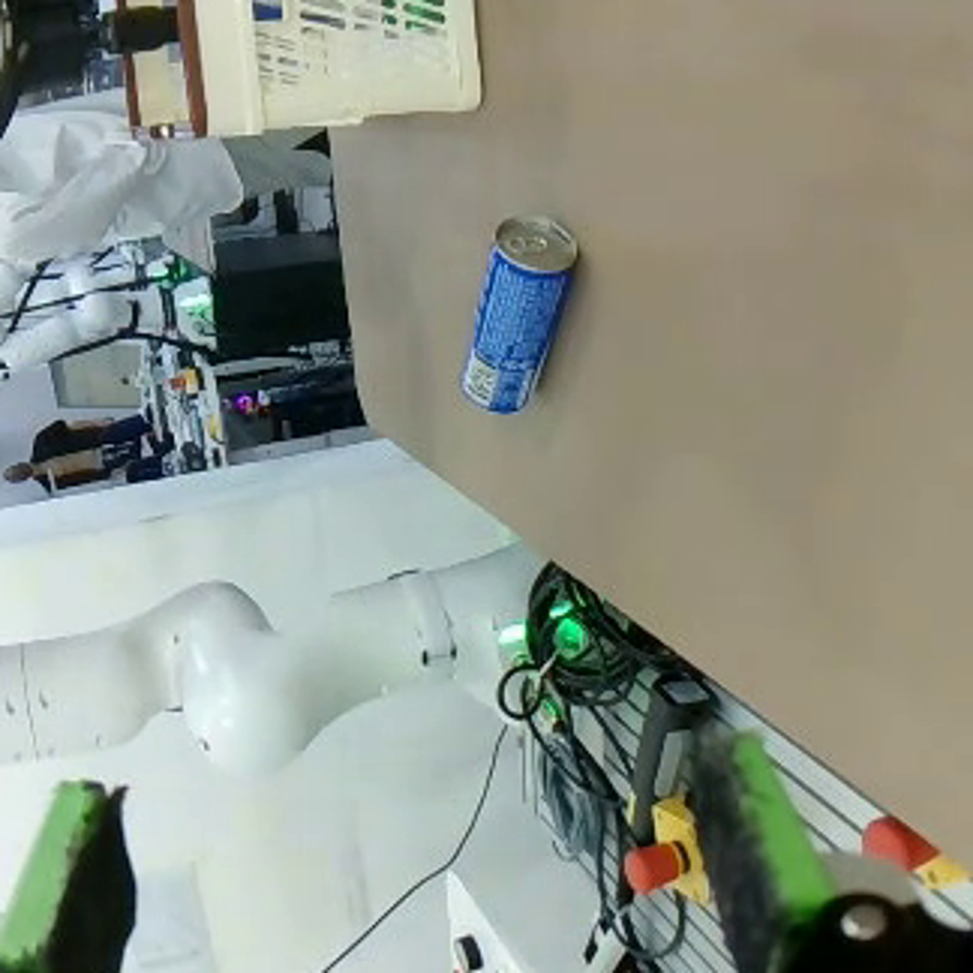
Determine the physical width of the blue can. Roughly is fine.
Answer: My estimate is 5 cm.
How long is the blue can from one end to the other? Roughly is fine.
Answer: I'd say 13 cm.
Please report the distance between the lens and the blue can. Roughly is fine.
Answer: I'd estimate 66 cm.
